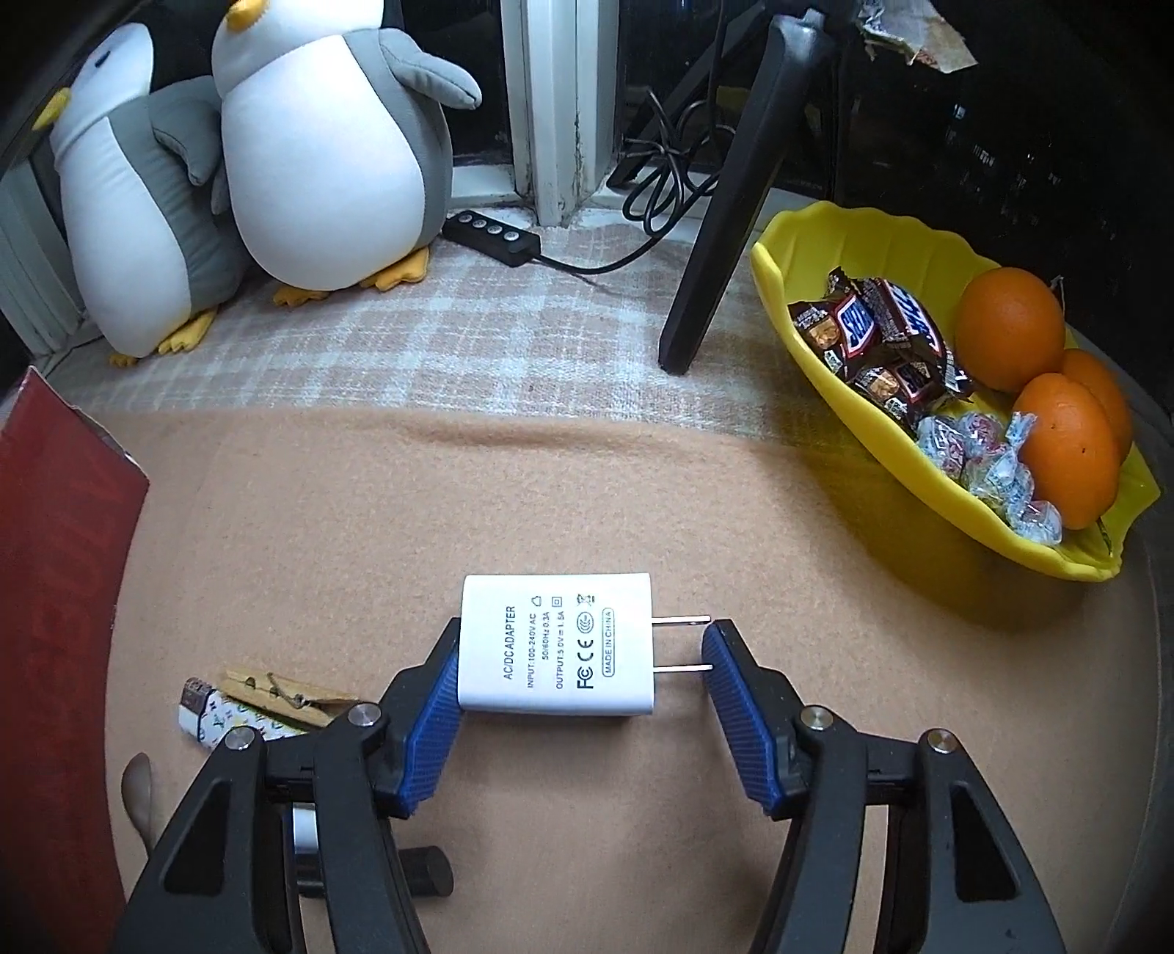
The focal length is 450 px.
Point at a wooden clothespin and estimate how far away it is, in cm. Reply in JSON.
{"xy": [283, 697], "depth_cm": 10.9}
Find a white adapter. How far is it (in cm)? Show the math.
Location: (544, 643)
Endpoints: (583, 574), (583, 714)
Apparent span = 714 − 574 = 140 px
True span ≈ 3.3 cm
Distance from the camera = focal length × true span / apparent span = 450 × 3.3 / 140 = 10.6 cm
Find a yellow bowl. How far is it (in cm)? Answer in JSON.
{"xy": [800, 246], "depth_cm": 16.4}
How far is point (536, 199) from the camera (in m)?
0.225
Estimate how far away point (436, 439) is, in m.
0.163
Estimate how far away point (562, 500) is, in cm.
15.2
